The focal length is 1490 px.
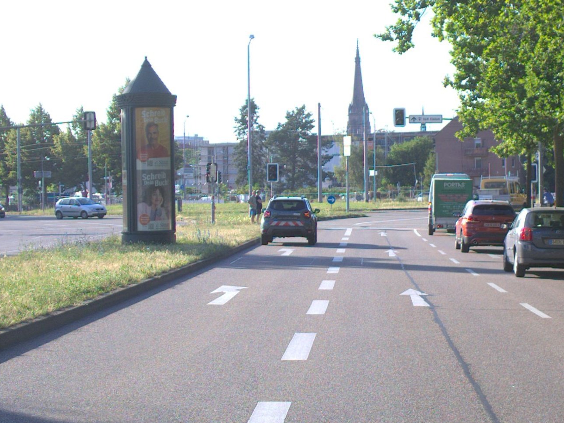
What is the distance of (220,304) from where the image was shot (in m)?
22.2

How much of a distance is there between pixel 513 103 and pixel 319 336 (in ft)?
124

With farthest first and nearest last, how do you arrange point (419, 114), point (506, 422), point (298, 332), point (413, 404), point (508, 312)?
point (419, 114) > point (508, 312) > point (298, 332) > point (413, 404) > point (506, 422)

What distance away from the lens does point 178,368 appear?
1367 cm

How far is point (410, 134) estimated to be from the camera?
77.0m

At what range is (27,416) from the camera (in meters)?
10.6

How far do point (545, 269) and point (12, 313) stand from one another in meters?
16.1

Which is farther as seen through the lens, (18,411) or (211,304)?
(211,304)

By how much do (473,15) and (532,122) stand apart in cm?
2261

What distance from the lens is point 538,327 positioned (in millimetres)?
18370

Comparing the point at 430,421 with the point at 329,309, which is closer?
the point at 430,421

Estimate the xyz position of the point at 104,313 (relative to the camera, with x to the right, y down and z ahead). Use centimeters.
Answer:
(-236, 135, 2000)

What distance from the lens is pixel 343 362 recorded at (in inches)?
561

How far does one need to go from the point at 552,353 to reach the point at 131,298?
886 cm

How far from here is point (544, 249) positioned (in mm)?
29965

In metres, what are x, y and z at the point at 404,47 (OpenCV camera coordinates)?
(2.88, -3.84, 35.26)

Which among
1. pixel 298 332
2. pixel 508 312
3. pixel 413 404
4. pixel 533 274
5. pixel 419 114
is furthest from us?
pixel 419 114

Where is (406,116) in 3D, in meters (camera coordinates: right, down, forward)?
(6.44, -4.91, 77.36)

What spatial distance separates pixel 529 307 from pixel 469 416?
38.0 feet

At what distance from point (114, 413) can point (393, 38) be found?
25340 mm

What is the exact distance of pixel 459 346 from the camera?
623 inches

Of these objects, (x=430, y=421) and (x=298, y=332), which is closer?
(x=430, y=421)

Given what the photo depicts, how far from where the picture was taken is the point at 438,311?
69.4 ft
